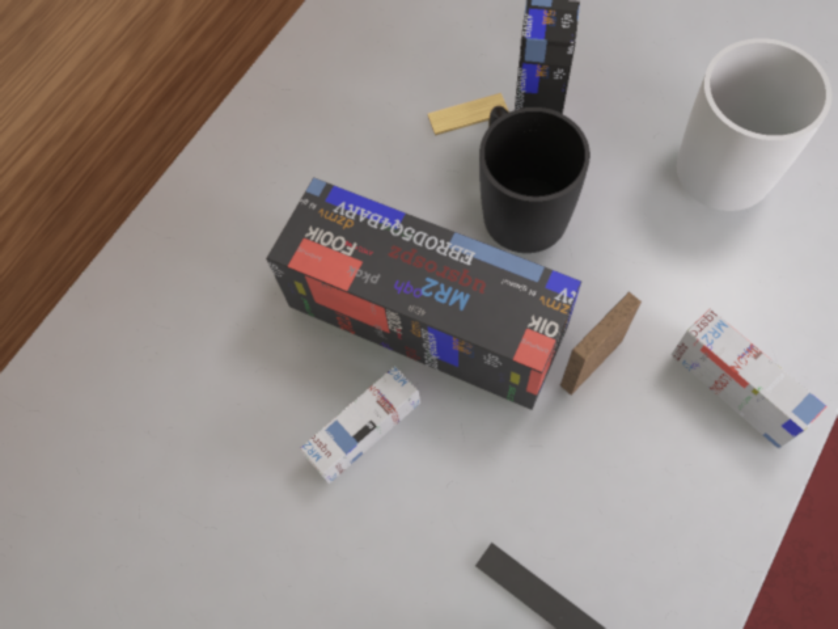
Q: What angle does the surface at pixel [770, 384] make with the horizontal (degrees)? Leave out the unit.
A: 0
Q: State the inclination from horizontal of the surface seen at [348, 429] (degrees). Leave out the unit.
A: 0
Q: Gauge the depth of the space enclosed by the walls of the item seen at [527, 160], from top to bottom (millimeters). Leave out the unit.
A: 91
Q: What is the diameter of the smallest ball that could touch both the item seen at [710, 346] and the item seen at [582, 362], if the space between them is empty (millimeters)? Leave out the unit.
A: 40
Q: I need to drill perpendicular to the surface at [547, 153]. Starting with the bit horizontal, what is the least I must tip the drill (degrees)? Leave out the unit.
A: 3
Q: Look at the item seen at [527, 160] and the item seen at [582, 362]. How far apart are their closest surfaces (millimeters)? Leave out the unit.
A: 86
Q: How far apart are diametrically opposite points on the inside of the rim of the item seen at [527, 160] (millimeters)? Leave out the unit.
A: 77
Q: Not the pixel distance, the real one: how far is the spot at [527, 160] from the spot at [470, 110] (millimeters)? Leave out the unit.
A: 90
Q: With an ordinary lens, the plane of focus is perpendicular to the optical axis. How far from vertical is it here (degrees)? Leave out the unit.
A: 67
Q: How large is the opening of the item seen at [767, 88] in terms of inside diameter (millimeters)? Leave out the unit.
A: 86
